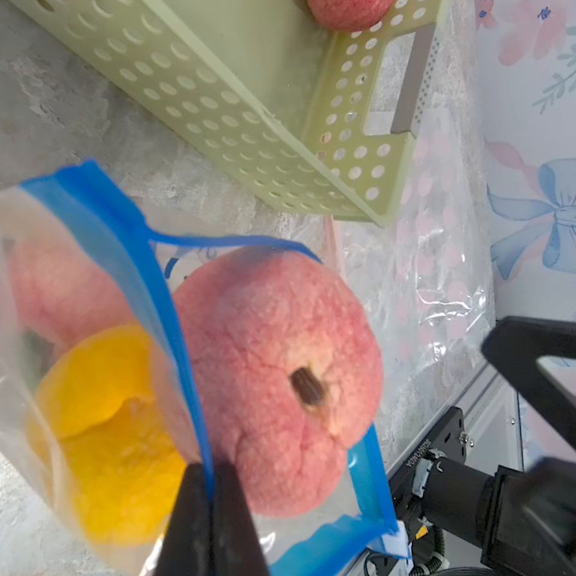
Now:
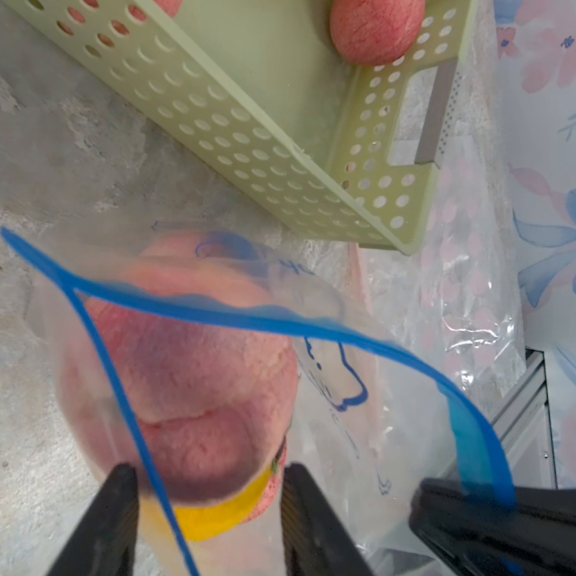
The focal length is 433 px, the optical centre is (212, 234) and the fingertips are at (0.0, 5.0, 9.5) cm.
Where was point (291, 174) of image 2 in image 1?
[263, 142]
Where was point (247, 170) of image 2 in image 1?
[217, 139]
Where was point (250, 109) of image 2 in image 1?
[216, 70]
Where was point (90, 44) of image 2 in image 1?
out of view
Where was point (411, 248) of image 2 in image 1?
[386, 220]
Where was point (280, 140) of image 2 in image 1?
[249, 104]
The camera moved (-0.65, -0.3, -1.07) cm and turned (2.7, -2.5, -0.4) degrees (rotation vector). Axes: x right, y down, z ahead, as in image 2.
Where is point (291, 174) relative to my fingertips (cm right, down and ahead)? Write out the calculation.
Match in image 1: (263, 142)
Lens distortion: small, but non-square pixels can throw off triangulation
Estimated depth ≈ 22.9 cm
Right of the camera ≈ 4.2 cm
Down from the camera ≈ -3.0 cm
From the fingertips = (right, down, depth) - fingertips = (4.2, -3.0, 22.9) - (0.0, 5.0, 9.5) = (4.2, -8.0, 13.4) cm
Between the fingers? no
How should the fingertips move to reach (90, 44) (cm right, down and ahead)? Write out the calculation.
Match in image 1: out of view, so can't triangulate
Estimated depth ≈ 19.7 cm
Right of the camera ≈ -5.5 cm
Down from the camera ≈ -8.1 cm
From the fingertips = (right, down, depth) - fingertips = (-5.5, -8.1, 19.7) - (0.0, 5.0, 9.5) = (-5.5, -13.1, 10.2) cm
Between the fingers? no
